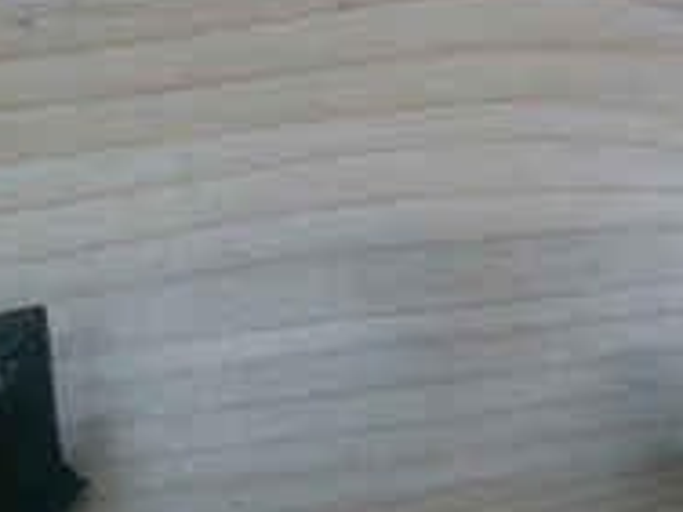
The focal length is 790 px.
<question>The spot at column 343, row 19 closer than 70 millimetres to the lens?
(a) Yes
(b) No</question>
<answer>(b)</answer>
<question>Any idea how far the spot at column 492, row 299 is from the spot at column 426, row 125?
(a) 137 millimetres
(b) 67 millimetres
(c) 33 millimetres
(d) 279 millimetres</question>
<answer>(c)</answer>
<question>As seen in the photo, which lies farther from the camera: the spot at column 426, row 125 or the spot at column 470, row 419?
(a) the spot at column 426, row 125
(b) the spot at column 470, row 419</question>
<answer>(a)</answer>
<question>Report the depth value at the spot at column 557, row 266.
(a) 187 millimetres
(b) 117 millimetres</question>
<answer>(b)</answer>
<question>Find the difference in distance from the camera, the spot at column 78, row 157 versus the spot at column 45, row 495.
(a) 381 millimetres
(b) 85 millimetres
(c) 40 millimetres
(d) 180 millimetres</question>
<answer>(c)</answer>
